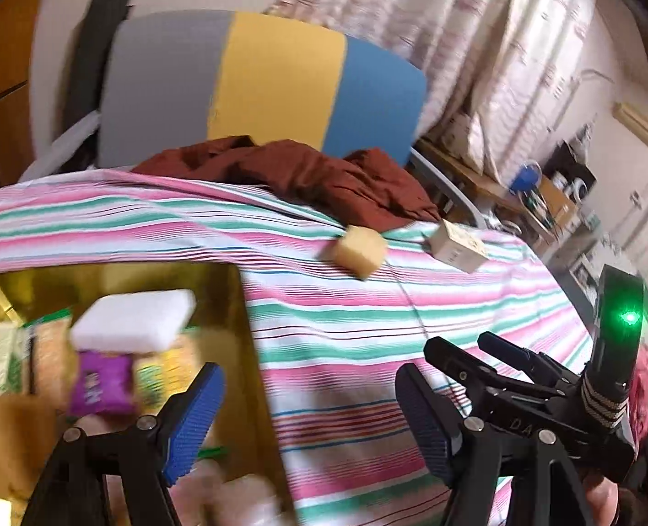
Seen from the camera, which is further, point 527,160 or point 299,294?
point 527,160

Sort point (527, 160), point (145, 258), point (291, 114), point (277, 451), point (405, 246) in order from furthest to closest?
point (527, 160)
point (291, 114)
point (405, 246)
point (145, 258)
point (277, 451)

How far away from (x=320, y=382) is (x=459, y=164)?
1.275 metres

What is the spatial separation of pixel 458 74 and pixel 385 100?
0.506 meters

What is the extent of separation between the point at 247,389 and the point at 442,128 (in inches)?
57.58

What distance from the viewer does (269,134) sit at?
0.834m

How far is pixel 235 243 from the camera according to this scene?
0.301 metres

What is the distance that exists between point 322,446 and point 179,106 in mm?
906

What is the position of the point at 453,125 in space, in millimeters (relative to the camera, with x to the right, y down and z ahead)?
(647, -696, 1181)

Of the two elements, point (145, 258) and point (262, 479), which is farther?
point (145, 258)

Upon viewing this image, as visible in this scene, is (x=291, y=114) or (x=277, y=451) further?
(x=291, y=114)

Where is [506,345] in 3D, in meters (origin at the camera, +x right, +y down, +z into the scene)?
(0.159, 0.066, 0.198)

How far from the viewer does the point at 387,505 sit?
154mm

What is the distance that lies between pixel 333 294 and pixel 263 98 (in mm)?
741

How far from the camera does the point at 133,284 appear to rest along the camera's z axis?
20.2 centimetres

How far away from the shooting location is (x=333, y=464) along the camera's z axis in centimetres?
17.1

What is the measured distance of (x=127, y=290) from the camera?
20.3 cm

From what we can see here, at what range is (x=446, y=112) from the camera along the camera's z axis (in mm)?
1154

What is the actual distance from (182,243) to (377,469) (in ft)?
0.957

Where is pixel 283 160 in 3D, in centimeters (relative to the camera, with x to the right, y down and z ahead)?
(-6.1, -16.1, 41.5)

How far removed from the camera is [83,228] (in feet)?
0.832

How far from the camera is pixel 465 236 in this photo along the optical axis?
1.465 ft

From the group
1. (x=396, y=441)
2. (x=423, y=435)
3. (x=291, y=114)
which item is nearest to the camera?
(x=423, y=435)
